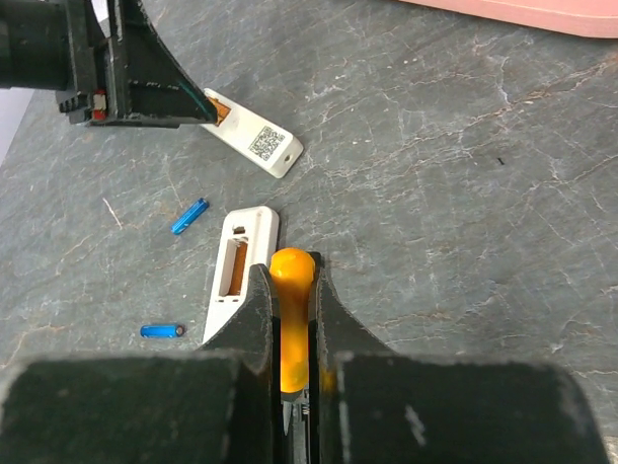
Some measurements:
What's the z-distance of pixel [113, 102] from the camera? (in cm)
25.2 cm
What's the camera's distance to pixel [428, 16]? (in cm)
31.9 cm
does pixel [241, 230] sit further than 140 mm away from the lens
yep
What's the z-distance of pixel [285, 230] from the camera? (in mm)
310 mm
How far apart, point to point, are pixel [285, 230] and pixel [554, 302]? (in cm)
18.3 cm
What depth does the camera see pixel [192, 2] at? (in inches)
20.9 in
